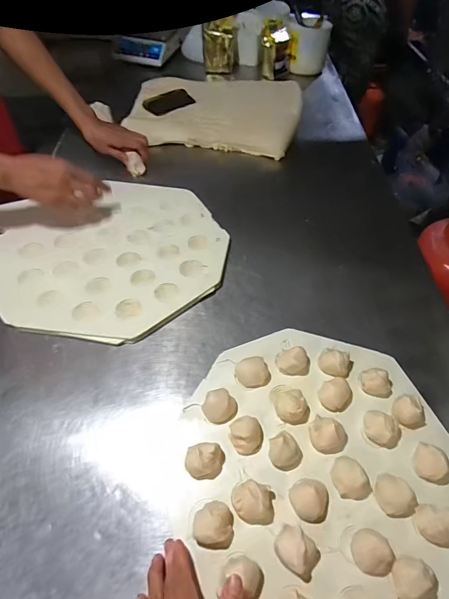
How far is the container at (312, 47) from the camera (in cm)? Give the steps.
Opposite edges: (292, 17), (292, 74)
True size ≈ 20.4 cm
Apparent size = 74 - 17 = 57 px
Focal length ≈ 360 px
Distance = focal length × true size / apparent size = 360 × 20.4 / 57 = 128.8 cm
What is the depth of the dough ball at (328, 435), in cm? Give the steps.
Opposite edges: (309, 435), (347, 435)
True size ≈ 5.3 cm
Apparent size = 347 - 309 = 38 px
Distance = focal length × true size / apparent size = 360 × 5.3 / 38 = 50.2 cm
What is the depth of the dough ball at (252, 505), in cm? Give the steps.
Opposite edges: (252, 479), (252, 525)
True size ≈ 5.7 cm
Apparent size = 525 - 479 = 46 px
Distance = focal length × true size / apparent size = 360 × 5.7 / 46 = 44.6 cm
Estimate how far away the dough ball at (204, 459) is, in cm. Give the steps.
Opposite edges: (184, 461), (224, 461)
True size ≈ 5.3 cm
Apparent size = 224 - 184 = 40 px
Distance = focal length × true size / apparent size = 360 × 5.3 / 40 = 47.7 cm
